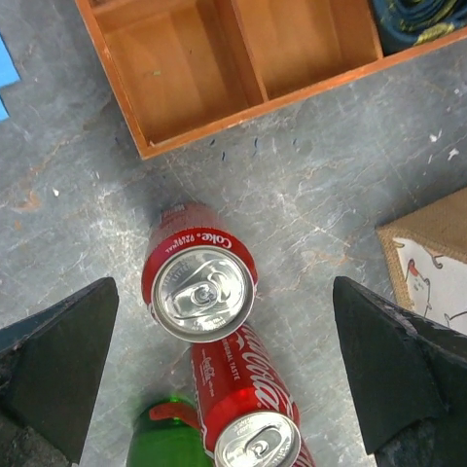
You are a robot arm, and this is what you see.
Prompt: Sideways distance, fingertips to the red cola can at 199,274?
Response: 12 millimeters left

Prompt: Compared with the jaws, is the red Coca-Cola can at 249,420 on the left or the right?
A) left
B) right
Response: B

Prompt: Relative to the hand, does the green bottle at 165,438 fall on the left or right?
A) left
B) right
Response: A

